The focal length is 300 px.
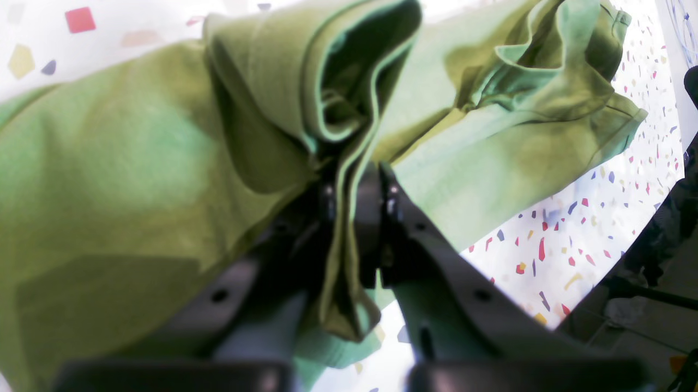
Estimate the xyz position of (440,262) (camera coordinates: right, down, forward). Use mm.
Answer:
(21, 16, 74)

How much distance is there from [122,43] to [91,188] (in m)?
0.058

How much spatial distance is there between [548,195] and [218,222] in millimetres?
250

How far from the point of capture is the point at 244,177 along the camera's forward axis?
0.411 feet

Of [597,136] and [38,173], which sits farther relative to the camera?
[597,136]

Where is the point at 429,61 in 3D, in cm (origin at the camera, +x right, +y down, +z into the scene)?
(4.6, -8.5, 18.2)

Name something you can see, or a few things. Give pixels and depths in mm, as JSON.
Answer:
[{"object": "t-shirt", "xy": [137, 164], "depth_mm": 111}, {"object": "speckled cloth", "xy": [572, 240], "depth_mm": 286}]

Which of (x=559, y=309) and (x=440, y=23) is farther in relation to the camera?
(x=559, y=309)

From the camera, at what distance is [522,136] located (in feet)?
0.773

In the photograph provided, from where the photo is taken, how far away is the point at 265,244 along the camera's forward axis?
8.2cm

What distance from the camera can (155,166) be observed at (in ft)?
0.375

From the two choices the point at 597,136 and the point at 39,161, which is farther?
the point at 597,136

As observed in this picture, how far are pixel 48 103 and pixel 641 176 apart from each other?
0.532m

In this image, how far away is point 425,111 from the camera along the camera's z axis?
183mm

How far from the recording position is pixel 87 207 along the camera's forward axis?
0.350ft

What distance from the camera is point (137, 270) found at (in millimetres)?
116

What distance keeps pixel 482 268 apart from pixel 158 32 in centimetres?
24.0

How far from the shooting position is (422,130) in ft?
0.593
